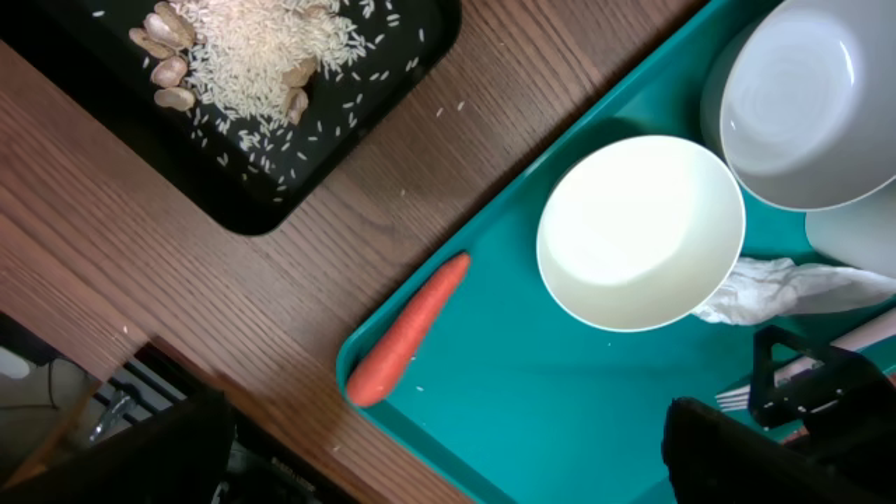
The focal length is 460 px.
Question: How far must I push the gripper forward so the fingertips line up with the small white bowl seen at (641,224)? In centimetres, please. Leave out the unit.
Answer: 20.7

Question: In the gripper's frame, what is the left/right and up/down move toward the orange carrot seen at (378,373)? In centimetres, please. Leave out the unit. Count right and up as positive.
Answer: [-4.9, -14.1]

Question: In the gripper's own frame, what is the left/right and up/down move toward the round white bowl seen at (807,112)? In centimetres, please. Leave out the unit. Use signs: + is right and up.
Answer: [22.0, 2.8]

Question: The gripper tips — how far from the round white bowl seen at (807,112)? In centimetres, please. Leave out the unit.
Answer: 31.1

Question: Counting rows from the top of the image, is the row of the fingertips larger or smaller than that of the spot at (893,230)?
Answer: larger

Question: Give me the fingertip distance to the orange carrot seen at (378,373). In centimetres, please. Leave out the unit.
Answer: 23.1

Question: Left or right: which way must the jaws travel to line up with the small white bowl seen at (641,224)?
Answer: right

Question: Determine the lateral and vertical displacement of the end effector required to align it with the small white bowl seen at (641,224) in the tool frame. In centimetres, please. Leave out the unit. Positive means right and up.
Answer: [12.7, -4.3]

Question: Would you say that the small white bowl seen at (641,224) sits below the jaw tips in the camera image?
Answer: no

